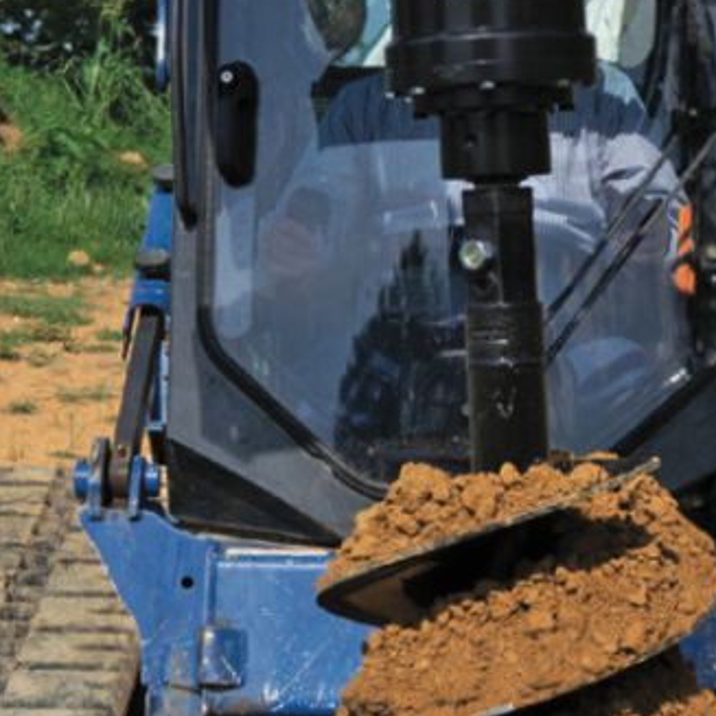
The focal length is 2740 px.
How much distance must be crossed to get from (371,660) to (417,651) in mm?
92

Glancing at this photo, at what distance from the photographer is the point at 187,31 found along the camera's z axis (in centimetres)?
590

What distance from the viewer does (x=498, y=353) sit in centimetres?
436

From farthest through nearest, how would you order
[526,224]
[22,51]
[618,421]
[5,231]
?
1. [22,51]
2. [5,231]
3. [618,421]
4. [526,224]

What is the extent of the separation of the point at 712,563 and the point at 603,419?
1.22 metres

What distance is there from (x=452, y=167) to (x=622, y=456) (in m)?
1.51

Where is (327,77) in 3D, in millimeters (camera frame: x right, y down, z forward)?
(-64, -590, 5819)

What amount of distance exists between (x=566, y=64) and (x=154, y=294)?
7.34 feet

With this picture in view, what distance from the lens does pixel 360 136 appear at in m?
5.77

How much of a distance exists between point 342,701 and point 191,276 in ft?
5.53

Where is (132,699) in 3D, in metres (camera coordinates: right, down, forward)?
(-0.50, 0.75, 6.02)

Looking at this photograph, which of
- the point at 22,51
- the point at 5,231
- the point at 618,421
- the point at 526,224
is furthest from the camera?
the point at 22,51

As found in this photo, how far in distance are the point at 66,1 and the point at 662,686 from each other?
2737 centimetres

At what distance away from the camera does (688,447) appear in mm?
5684

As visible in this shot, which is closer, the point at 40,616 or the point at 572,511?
the point at 572,511

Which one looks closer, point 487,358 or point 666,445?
point 487,358

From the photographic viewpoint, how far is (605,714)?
14.3 feet

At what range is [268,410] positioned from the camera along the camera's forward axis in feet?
19.0

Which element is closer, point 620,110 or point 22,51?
point 620,110

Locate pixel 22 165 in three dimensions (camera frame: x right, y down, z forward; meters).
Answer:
(-2.62, -1.51, 21.67)

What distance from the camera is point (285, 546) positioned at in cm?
575

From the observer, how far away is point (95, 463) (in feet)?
19.3

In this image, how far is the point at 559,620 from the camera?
14.1ft
